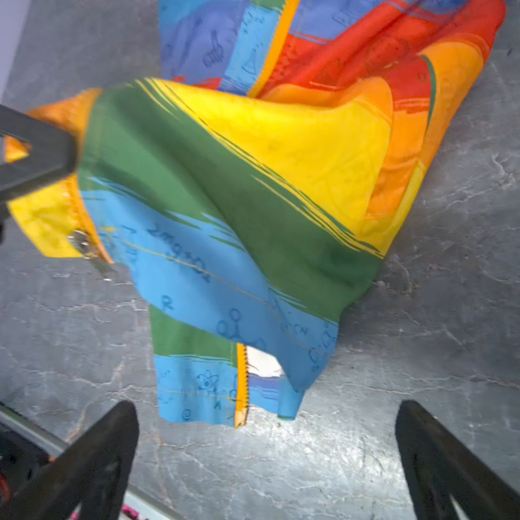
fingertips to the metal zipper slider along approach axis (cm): 6.5
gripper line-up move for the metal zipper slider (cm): left by 8.7 and up by 3.0
